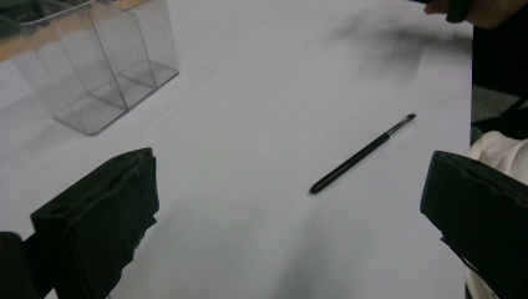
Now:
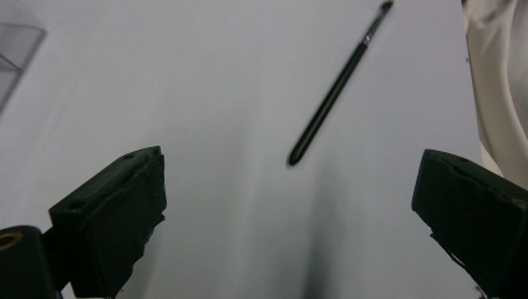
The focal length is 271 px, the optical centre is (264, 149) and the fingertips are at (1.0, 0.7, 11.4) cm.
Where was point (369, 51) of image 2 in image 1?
[390, 141]
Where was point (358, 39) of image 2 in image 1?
[383, 132]
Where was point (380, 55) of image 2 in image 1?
[398, 145]
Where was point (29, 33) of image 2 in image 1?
[169, 71]
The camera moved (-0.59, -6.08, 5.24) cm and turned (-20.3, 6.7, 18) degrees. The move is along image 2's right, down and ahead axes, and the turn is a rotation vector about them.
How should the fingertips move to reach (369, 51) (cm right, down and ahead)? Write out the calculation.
Same point in image 1: (390, 141)
Lens distortion: small
With the camera's turn undone = (390, 141) rotated by (20.3, -6.7, -18) degrees = (339, 7)
Shift in y = 7 - 51 = -44 px
Pixels from centre = 7 - 149 = -142 px
Depth = (focal length * move down - pixels from centre * move ahead) / shift = (271 * (-6.08) - (-142) * 5.24) / (-44) = (-1647.68 - (-744.08)) / (-44) = -903.6 / (-44) = 20.5 cm
Right of the camera = (x - centre x) * depth / focal length = (369 - 264) * 20.5 / 271 = 7.9 cm
Down from the camera = (y - centre y) * depth / focal length = (51 - 149) * 20.5 / 271 = -7.4 cm
Offset = (right, down, depth) - fingertips = (7.9, -7.4, 20.5) - (1.0, 0.7, 11.4) = (6.9, -8.1, 9.1) cm
Between the fingers? no
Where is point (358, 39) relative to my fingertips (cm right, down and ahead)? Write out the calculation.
Same point in image 1: (383, 132)
Lens distortion: small
With the camera's turn undone = (383, 132) rotated by (20.3, -6.7, -18) degrees = (331, -2)
Shift in y = -2 - 39 = -41 px
Pixels from centre = -2 - 149 = -151 px
Depth = (focal length * move down - pixels from centre * move ahead) / shift = (271 * (-6.08) - (-151) * 5.24) / (-41) = (-1647.68 - (-791.24)) / (-41) = -856.44 / (-41) = 20.9 cm
Right of the camera = (x - centre x) * depth / focal length = (358 - 264) * 20.9 / 271 = 7.2 cm
Down from the camera = (y - centre y) * depth / focal length = (39 - 149) * 20.9 / 271 = -8.5 cm
Offset = (right, down, depth) - fingertips = (7.2, -8.5, 20.9) - (1.0, 0.7, 11.4) = (6.2, -9.2, 9.5) cm
Between the fingers? no
